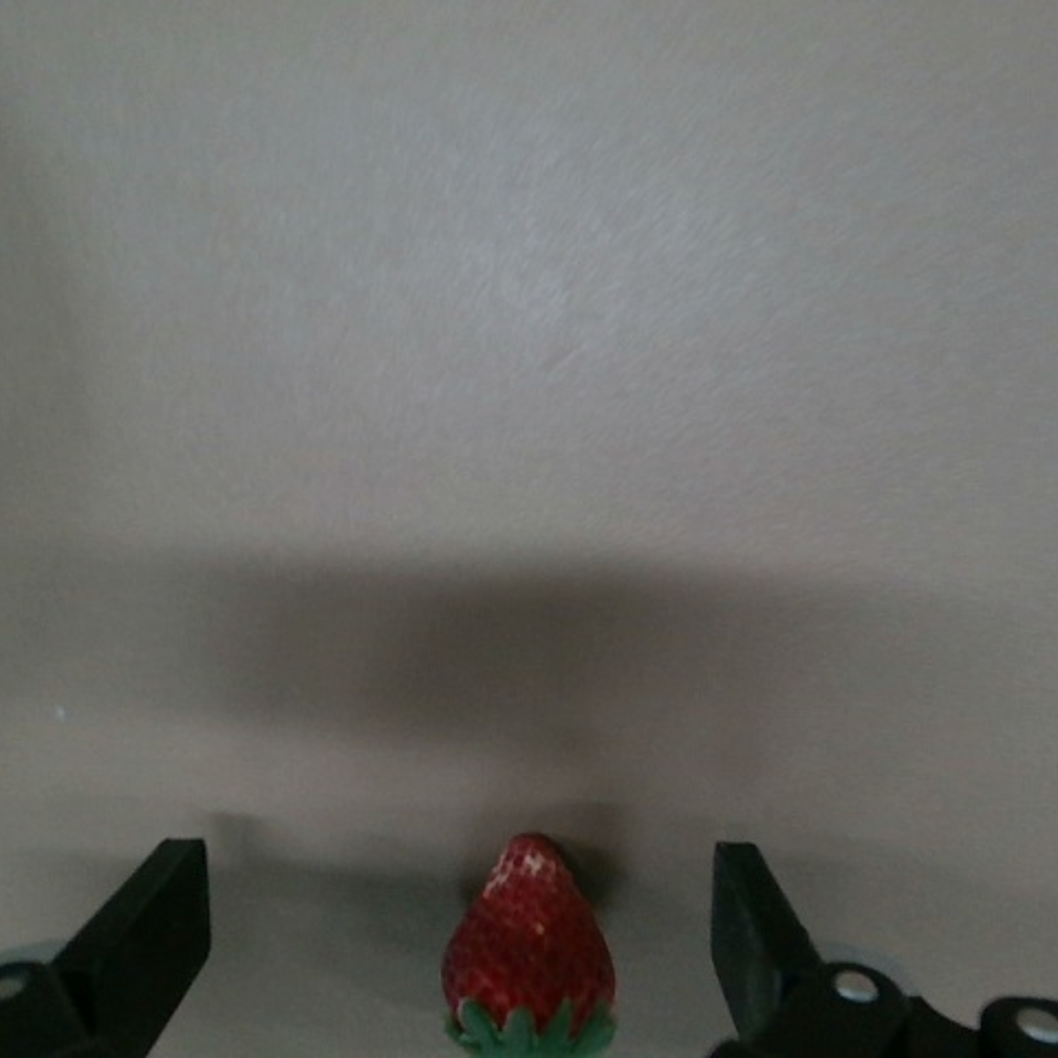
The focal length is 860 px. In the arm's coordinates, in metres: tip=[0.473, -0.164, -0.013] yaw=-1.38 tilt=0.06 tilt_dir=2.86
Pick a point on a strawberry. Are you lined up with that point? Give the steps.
Strawberry: pixel (525, 970)
Spot straight below the gripper: (462, 861)
Gap right in the picture ≈ 0.012 m
Gap up in the picture ≈ 0.000 m
Picture right, in the arm's axes = (cos(yaw), sin(yaw)) = (cos(-1.38), sin(-1.38)) = (0.190, -0.982)
Picture up, in the arm's axes = (-sin(yaw), cos(yaw)) = (0.982, 0.190)
Move = gap right · picture right + gap up · picture up = 0.012 · (0.190, -0.982) + 0.000 · (0.982, 0.190) = (0.002, -0.012) m
Goal = tip + move = (0.473, -0.164) + (0.002, -0.012) = (0.475, -0.176) m
Distance to move = √(0.002² + (-0.012)²) = 0.012 m
Lined up (within 0.02 m)? 0.012 < 0.02, so yes
